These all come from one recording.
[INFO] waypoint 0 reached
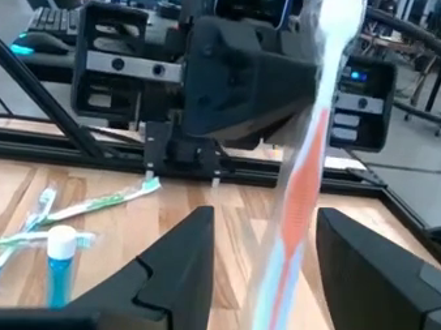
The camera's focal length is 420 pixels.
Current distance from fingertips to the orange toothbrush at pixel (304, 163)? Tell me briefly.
approx 0.051m
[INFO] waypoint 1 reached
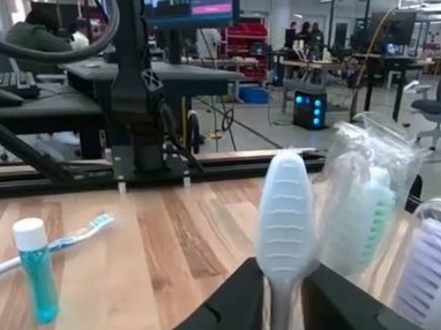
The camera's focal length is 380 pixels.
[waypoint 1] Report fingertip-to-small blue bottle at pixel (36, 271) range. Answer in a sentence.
The gap is 0.283m.
